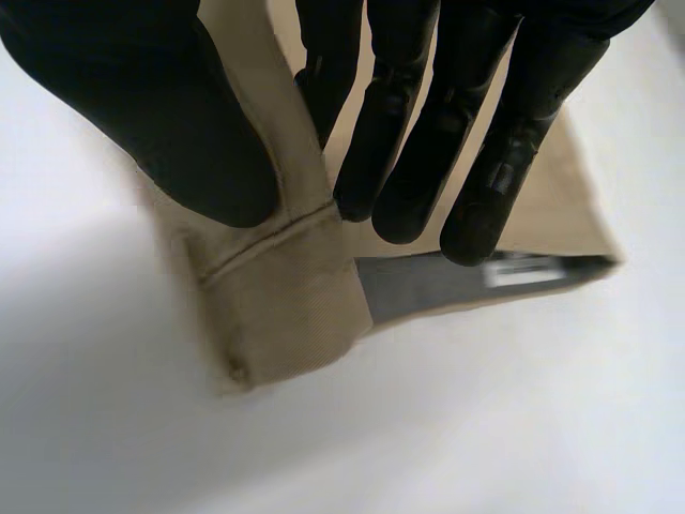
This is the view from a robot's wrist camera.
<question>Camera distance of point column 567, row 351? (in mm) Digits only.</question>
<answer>270</answer>
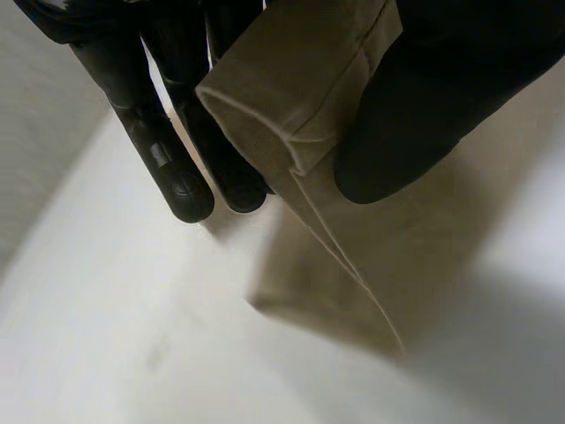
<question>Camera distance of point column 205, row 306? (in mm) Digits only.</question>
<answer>287</answer>
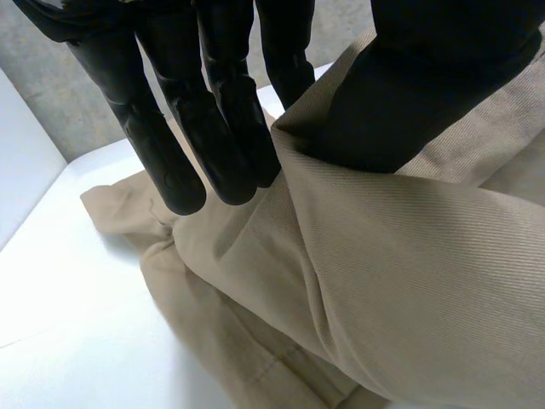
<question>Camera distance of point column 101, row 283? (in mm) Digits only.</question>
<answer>308</answer>
